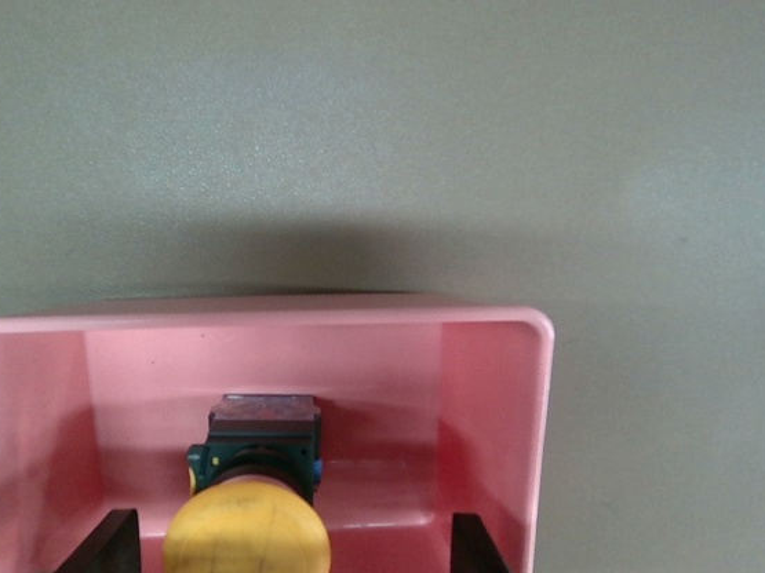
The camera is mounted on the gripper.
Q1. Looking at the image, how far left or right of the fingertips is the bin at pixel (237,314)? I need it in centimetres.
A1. Left 1.2 cm.

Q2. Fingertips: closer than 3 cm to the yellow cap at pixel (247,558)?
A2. No.

